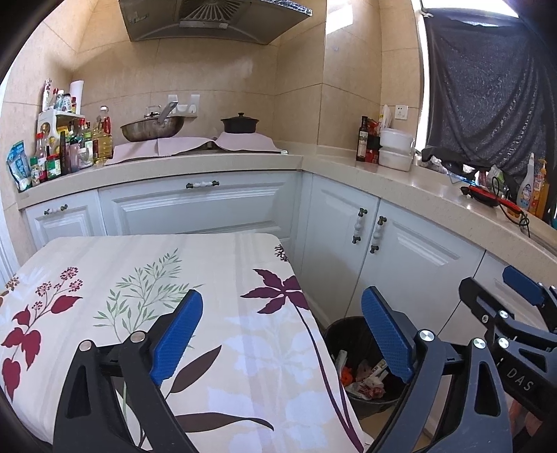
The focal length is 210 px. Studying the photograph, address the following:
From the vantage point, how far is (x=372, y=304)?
0.099 meters

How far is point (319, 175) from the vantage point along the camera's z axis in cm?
79.8

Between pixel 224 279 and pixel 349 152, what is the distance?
94.8 cm

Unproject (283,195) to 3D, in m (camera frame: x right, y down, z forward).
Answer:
(0.007, -0.160, 0.890)

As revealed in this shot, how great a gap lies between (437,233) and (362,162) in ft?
2.015

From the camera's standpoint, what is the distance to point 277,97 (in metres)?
1.164

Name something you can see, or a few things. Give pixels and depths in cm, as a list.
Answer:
- bin [339, 335]: 51.9 cm
- wok [153, 128]: 67.1 cm
- flowered cloth [146, 279]: 33.8 cm
- black pot [240, 124]: 91.4 cm

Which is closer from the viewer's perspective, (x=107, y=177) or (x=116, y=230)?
(x=107, y=177)

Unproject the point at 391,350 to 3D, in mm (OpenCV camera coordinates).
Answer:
(48, 51, 75)

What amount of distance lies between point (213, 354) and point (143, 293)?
17.7 centimetres

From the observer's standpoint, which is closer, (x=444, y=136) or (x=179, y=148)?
(x=179, y=148)

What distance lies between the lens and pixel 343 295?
2.547ft

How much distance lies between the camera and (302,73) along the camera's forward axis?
35.55 inches

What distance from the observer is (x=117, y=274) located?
1.085 ft

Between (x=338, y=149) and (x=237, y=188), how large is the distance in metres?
0.559

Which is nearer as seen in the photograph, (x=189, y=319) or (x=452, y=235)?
(x=189, y=319)

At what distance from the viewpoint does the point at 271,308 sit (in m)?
0.316

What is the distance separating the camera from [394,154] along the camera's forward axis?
2.838 feet
